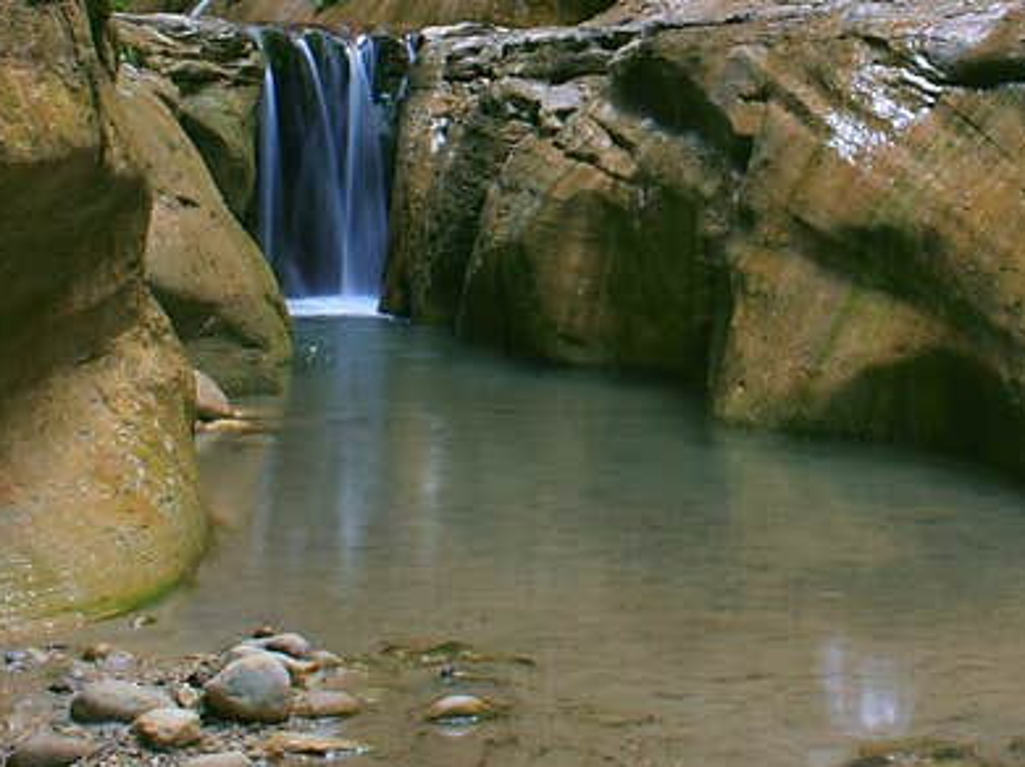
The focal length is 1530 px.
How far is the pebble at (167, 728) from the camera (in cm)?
303.1
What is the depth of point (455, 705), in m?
3.352
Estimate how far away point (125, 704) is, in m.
3.170
